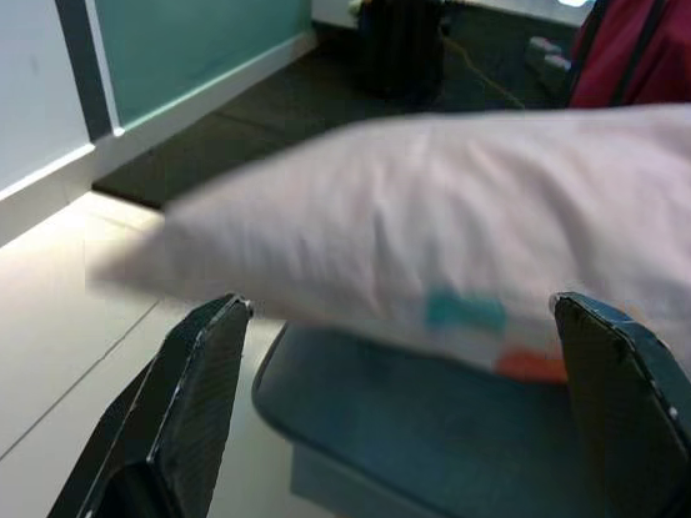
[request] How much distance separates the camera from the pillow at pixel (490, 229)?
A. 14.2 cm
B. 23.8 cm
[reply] B. 23.8 cm
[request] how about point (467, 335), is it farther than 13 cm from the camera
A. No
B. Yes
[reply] B. Yes
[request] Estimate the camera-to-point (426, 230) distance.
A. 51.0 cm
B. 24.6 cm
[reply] B. 24.6 cm
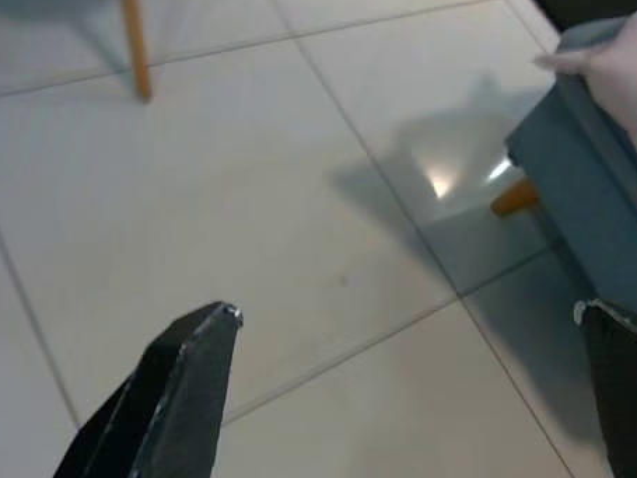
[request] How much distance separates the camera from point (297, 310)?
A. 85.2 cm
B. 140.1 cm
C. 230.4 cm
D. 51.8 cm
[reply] A. 85.2 cm
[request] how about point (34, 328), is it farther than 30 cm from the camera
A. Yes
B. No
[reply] A. Yes
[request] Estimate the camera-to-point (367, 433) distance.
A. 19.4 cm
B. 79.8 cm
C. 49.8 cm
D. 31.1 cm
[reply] B. 79.8 cm
